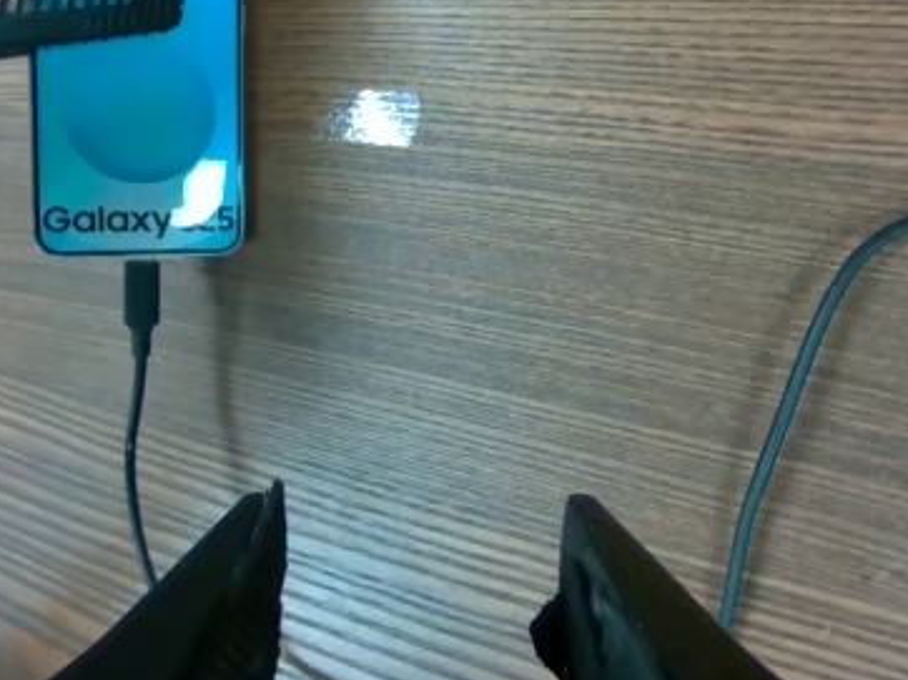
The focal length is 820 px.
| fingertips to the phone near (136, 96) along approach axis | 8.1 inches |
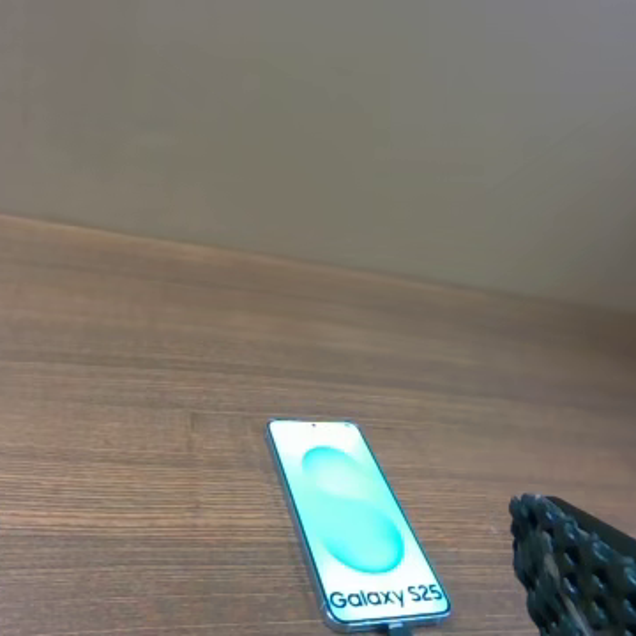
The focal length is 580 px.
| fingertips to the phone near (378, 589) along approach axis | 5.2 inches |
